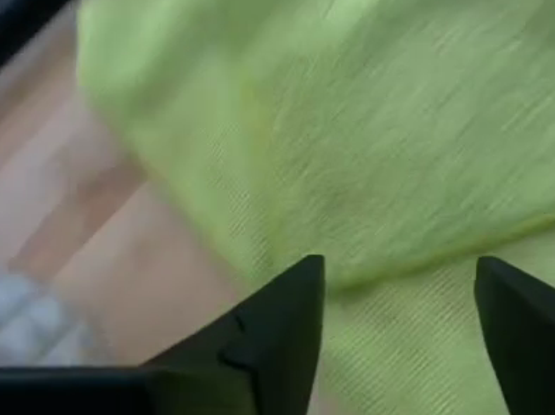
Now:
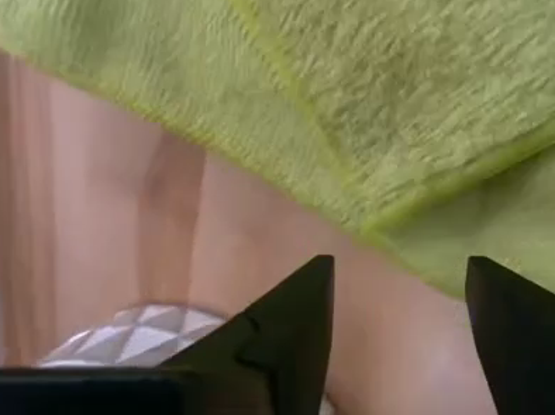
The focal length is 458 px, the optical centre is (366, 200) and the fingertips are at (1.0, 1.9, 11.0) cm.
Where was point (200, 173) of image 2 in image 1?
[130, 193]
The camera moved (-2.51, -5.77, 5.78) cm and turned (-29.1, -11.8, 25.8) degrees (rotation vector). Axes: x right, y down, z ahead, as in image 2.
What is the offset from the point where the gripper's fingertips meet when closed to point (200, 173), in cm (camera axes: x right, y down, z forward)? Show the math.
Same point in image 1: (130, 193)
Lens distortion: small
Corrected for the turn = (130, 193) rotated by (29.1, 11.8, -25.8) degrees = (192, 47)
Parallax in y = 47 - 173 = -126 px
Pixels from centre = 47 - 200 = -153 px
Depth = (focal length * move down - pixels from centre * move ahead) / parallax = (458 * (-5.77) - (-153) * 5.78) / (-126) = (-2642.66 - (-884.34)) / (-126) = -1758.32 / (-126) = 14.0 cm
Right of the camera = (x - centre x) * depth / focal length = (200 - 366) * 14.0 / 458 = -5.1 cm
Down from the camera = (y - centre y) * depth / focal length = (173 - 200) * 14.0 / 458 = -0.8 cm
Offset = (right, down, depth) - fingertips = (-5.1, -0.8, 14.0) - (1.0, 1.9, 11.0) = (-6.1, -2.7, 3.0) cm
Between the fingers? no
